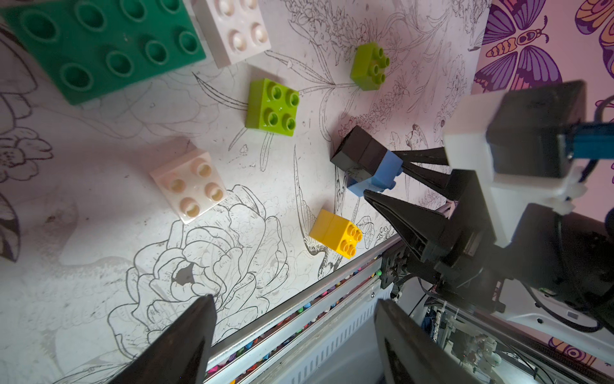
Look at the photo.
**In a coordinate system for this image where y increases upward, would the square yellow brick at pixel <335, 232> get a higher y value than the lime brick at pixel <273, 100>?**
no

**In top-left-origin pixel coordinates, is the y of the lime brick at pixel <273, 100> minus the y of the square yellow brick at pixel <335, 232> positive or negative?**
negative

